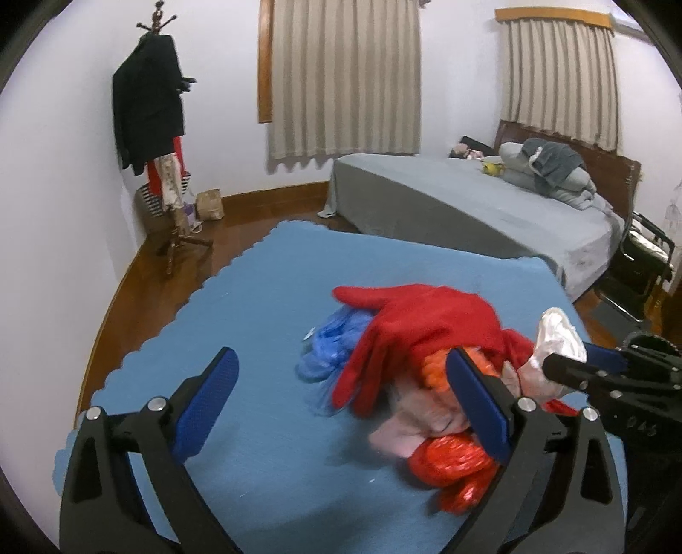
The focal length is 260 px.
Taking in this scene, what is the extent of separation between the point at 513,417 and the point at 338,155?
8.443 ft

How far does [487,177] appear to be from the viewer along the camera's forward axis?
1608mm

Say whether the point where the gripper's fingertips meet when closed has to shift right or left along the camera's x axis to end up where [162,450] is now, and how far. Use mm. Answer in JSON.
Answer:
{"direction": "left", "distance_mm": 47}

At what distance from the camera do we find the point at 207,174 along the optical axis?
6.370 feet

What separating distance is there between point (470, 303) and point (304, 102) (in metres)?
2.324

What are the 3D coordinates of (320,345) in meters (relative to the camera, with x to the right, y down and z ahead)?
(-0.020, 0.061, 0.236)

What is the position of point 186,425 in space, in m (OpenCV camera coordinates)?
(-0.049, 0.046, 0.062)

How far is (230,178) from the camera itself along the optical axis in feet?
6.755

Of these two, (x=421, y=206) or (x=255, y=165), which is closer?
(x=421, y=206)

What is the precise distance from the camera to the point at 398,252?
454 millimetres

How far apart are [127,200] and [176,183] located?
0.349m

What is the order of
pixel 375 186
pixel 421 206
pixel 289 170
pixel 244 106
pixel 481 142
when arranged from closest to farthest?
pixel 421 206, pixel 375 186, pixel 244 106, pixel 289 170, pixel 481 142

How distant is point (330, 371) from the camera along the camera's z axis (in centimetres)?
23.0

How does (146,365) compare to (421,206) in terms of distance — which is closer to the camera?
(146,365)

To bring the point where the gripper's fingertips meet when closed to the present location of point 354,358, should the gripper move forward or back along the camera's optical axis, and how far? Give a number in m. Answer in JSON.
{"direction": "forward", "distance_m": 0.078}

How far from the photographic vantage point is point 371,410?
20.8 cm

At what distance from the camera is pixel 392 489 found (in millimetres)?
148

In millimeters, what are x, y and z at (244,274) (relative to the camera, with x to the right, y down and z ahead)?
(-157, -8, 401)

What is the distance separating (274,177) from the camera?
221.9 centimetres

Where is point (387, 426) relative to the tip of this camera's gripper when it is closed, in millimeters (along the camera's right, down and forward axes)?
(29, 59, 17)

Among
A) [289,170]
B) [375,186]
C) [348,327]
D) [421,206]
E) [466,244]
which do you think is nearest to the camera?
[348,327]

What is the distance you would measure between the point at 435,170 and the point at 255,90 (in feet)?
5.308

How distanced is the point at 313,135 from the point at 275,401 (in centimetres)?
233.6

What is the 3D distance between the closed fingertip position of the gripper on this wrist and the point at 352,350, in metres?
0.096

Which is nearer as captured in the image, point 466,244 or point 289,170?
point 466,244

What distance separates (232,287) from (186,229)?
67.85 inches

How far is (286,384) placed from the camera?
237 mm
